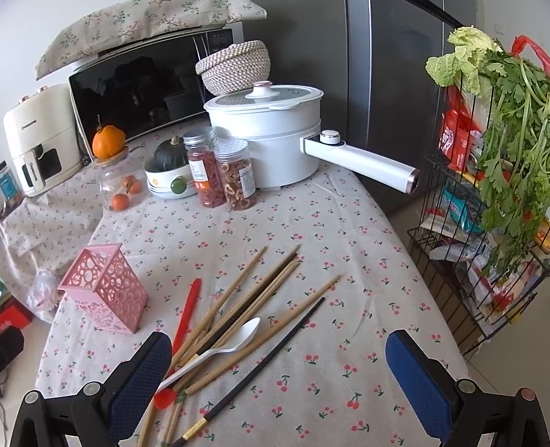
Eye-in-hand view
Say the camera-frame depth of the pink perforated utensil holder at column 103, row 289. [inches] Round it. The depth is 9 in.
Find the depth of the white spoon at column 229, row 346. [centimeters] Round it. Somewhere near 26 cm.
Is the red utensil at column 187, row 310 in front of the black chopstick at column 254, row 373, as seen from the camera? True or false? false
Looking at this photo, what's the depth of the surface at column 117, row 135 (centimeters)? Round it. The camera is 46 cm from the surface at column 117, row 135.
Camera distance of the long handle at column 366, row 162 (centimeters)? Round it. Roughly 37 cm from the viewpoint.
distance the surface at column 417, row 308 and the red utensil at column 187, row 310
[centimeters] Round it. Looks like 29 cm.
